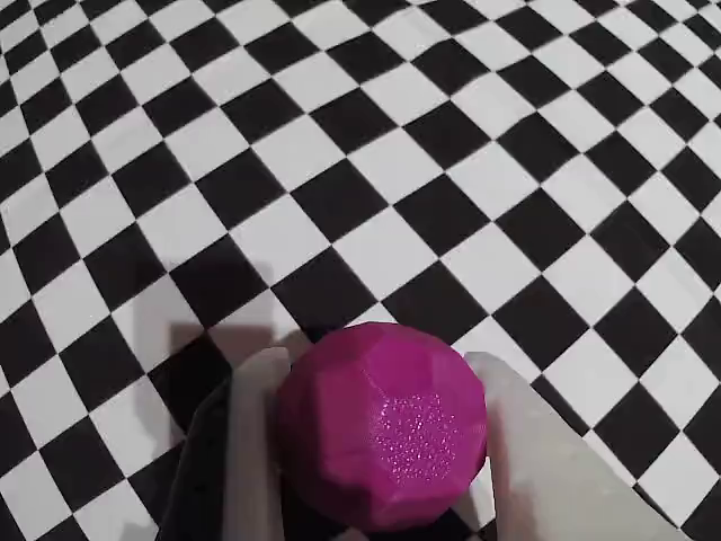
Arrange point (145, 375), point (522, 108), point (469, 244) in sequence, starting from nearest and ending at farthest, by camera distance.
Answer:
1. point (145, 375)
2. point (469, 244)
3. point (522, 108)

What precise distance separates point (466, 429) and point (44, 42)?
0.219 metres

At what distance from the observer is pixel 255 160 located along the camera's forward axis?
0.569 feet

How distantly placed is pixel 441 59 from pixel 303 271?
0.290 ft

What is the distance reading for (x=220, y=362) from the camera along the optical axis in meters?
0.147

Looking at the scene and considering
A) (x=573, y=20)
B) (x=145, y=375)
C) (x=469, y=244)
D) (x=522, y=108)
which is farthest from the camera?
(x=573, y=20)

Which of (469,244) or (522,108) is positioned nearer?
(469,244)

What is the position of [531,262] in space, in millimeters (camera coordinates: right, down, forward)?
(34, -1, 167)

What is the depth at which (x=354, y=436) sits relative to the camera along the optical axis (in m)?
0.089

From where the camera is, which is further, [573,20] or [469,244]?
[573,20]

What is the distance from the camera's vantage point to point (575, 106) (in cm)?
19.4

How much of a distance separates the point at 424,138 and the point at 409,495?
0.389ft

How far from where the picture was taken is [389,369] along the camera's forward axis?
9.4 cm

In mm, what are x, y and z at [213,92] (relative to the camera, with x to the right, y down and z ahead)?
(-62, -56, 184)

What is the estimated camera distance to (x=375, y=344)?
0.098m

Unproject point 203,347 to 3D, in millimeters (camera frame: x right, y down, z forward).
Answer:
(-51, 21, 149)

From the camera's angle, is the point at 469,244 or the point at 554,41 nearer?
the point at 469,244

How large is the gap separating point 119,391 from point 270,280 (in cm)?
5.1

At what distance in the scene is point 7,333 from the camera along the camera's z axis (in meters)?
0.143

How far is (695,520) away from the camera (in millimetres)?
137

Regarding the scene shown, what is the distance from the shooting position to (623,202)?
179 mm

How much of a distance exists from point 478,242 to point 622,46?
0.110 m

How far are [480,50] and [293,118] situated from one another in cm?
7.0
